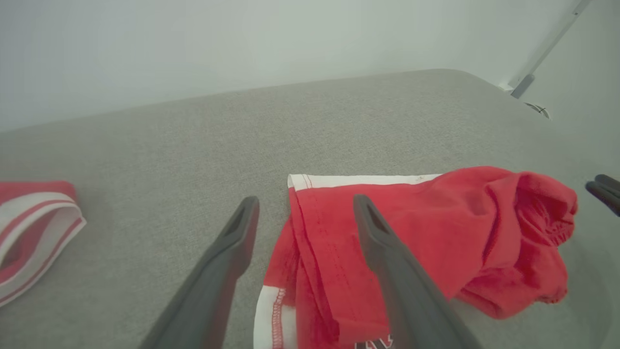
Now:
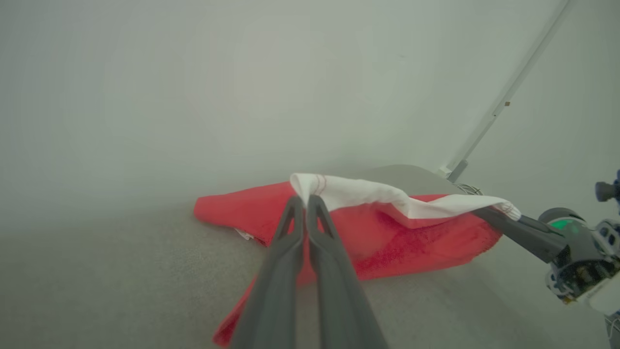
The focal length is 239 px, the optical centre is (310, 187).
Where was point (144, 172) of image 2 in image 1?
[196, 62]
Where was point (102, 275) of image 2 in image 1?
[170, 113]
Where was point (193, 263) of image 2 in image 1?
[232, 112]
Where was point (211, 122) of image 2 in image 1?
[246, 11]
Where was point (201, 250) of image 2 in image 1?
[238, 105]
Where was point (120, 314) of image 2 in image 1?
[181, 132]
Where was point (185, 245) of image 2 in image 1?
[226, 102]
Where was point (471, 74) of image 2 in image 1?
out of view
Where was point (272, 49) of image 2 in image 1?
out of view
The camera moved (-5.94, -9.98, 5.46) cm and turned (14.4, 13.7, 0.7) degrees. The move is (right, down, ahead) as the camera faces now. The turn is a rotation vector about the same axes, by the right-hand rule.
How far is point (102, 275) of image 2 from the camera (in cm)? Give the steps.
In image 1: (170, 113)
Lens distortion: too large to triangulate
Depth by eye ≈ 20.8 cm
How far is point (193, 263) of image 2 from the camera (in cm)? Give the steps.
In image 1: (232, 112)
Lens distortion: small
Without the rotation = (232, 112) rotated by (-14.4, -13.7, -0.7) degrees = (167, 171)
Shift in y = 171 - 263 = -92 px
Pixels from centre = 171 - 187 = -16 px
Depth = (focal length * move down - pixels from centre * move ahead) / shift = (239 * (-9.98) - (-16) * 5.46) / (-92) = (-2385.22 - (-87.36)) / (-92) = -2297.86 / (-92) = 25.0 cm
